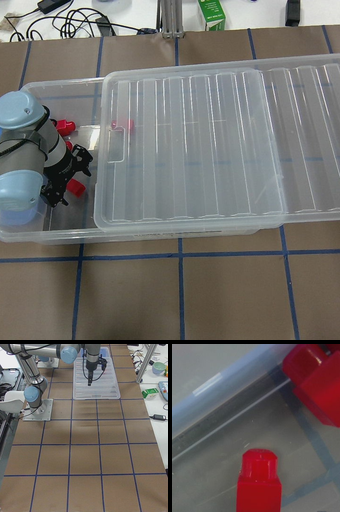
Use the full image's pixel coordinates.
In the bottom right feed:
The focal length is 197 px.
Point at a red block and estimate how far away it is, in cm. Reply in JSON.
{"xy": [258, 494], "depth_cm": 13.8}
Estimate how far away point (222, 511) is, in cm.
18.1
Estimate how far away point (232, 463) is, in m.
0.172
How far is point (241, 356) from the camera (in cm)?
11.8
